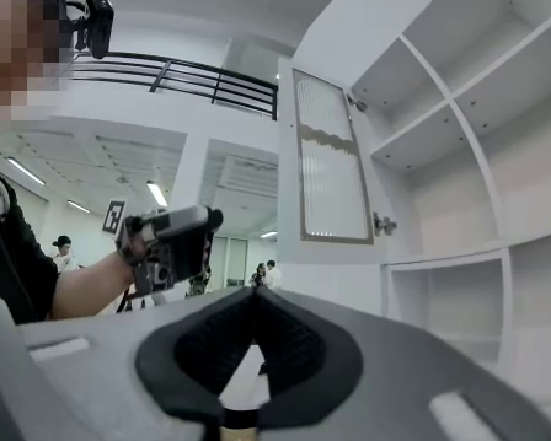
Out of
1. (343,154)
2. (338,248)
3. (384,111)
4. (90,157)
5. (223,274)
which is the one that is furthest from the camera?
(223,274)

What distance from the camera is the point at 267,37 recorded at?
2.39 metres

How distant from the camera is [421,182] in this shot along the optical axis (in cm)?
57.2

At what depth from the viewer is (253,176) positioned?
8.560 feet

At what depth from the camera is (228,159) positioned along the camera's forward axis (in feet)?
6.80

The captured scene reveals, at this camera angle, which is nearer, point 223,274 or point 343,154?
point 343,154

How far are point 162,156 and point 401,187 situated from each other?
2.67m

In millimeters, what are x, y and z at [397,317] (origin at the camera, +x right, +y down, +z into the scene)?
(324, 262, 433)

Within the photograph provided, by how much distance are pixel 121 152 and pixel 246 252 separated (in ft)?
17.34

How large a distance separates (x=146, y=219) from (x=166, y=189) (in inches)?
141.01

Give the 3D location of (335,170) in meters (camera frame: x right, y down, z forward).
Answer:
(0.152, -0.124, 0.450)

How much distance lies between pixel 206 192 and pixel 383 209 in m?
3.05

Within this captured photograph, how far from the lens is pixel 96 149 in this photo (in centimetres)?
176.2

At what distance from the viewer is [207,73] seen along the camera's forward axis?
76.50 inches

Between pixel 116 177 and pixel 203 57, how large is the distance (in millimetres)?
2587

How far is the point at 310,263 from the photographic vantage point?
0.37m

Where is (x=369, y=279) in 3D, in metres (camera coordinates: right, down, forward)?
(0.418, 0.268, 0.789)

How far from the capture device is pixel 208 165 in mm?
2249

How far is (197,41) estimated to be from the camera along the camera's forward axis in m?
2.19

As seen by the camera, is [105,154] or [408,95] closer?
[408,95]

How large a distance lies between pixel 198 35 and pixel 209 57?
0.72 m

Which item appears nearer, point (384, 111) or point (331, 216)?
point (331, 216)

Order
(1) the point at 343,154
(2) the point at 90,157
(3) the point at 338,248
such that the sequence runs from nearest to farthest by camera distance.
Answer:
1. (3) the point at 338,248
2. (1) the point at 343,154
3. (2) the point at 90,157
